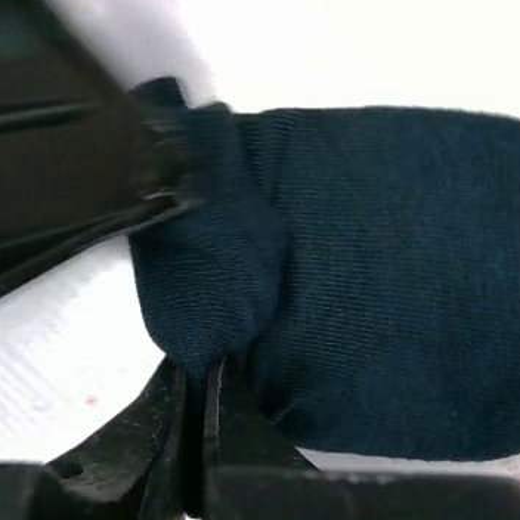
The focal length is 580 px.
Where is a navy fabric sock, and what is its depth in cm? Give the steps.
Position in the image: (433, 284)
Endpoints: (383, 453), (420, 110)
Span in the image = √((420 − 383)² + (453 − 110)²) = 345 px
True span ≈ 8.4 cm
Depth = focal length × true span ÷ span in the image = 580 × 8.4 ÷ 345 = 14.1 cm
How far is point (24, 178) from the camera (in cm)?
9.4
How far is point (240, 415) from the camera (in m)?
0.099
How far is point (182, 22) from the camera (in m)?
0.150
